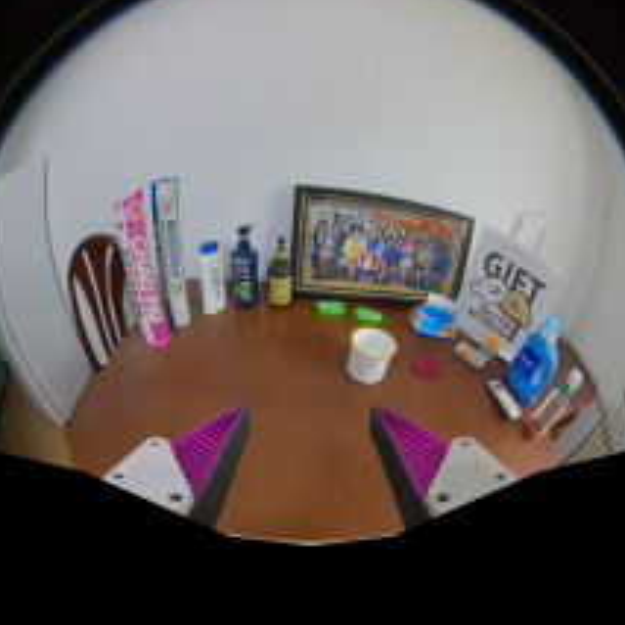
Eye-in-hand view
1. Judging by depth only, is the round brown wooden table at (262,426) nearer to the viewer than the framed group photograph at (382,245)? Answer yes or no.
yes
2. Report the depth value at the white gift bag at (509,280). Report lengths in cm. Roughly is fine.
57
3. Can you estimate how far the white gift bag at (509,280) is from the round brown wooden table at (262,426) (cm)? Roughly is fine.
74
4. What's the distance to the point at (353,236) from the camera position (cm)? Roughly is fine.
74
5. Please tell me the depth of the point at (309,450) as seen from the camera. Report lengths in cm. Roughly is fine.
40
